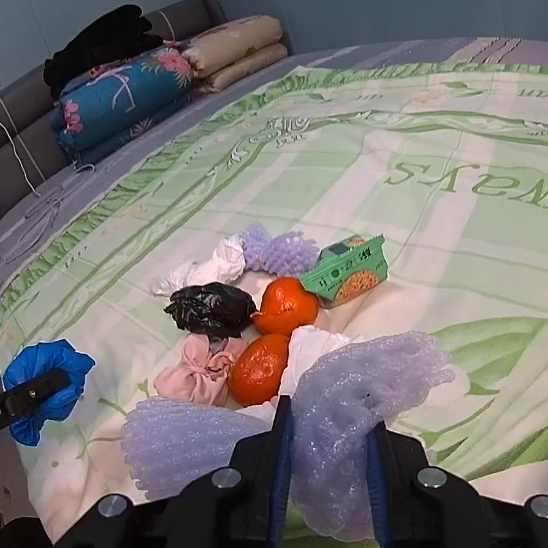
The width across the small green carton works out to 4.8cm.
